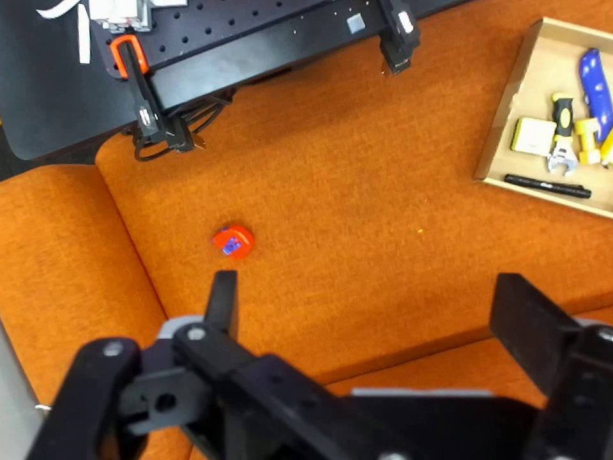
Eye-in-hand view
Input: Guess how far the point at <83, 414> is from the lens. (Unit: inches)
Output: 3.3 in.
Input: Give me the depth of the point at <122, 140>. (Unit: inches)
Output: 31.8 in.
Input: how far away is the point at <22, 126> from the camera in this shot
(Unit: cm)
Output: 49.3 cm.
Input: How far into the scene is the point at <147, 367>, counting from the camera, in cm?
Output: 10.9 cm.
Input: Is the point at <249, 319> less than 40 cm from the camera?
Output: Nope.
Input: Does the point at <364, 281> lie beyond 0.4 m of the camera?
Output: Yep.
